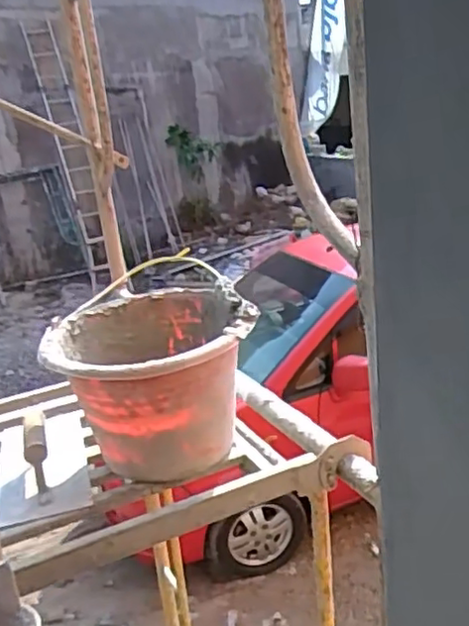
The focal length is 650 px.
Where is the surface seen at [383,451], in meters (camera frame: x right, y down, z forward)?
(0.127, 0.118, 0.540)

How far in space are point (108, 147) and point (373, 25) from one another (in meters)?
1.207

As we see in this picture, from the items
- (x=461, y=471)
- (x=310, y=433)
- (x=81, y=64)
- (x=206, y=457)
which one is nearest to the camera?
(x=461, y=471)

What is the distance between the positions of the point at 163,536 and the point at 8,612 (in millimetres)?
204

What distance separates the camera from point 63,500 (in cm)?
83.3

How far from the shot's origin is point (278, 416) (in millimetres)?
1039

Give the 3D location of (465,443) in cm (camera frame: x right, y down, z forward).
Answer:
(18.8, 10.6, 51.0)

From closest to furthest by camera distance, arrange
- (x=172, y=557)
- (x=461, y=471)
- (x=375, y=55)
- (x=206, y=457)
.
1. (x=375, y=55)
2. (x=461, y=471)
3. (x=206, y=457)
4. (x=172, y=557)

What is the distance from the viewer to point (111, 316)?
967 millimetres

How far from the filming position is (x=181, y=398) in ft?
2.616

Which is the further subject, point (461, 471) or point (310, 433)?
point (310, 433)

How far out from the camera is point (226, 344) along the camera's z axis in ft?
2.566

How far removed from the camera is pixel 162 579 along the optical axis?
207.0cm

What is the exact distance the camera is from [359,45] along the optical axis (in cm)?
63.6

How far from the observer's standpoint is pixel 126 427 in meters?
0.807

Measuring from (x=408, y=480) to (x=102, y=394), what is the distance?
0.402 meters

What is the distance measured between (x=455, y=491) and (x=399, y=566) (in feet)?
0.287

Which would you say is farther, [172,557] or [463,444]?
[172,557]

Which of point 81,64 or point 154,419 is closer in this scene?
point 154,419

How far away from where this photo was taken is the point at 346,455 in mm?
884

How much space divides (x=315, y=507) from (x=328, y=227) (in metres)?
0.458

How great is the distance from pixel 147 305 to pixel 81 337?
11.3 centimetres

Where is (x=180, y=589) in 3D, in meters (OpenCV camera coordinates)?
(-0.172, 0.898, 2.068)
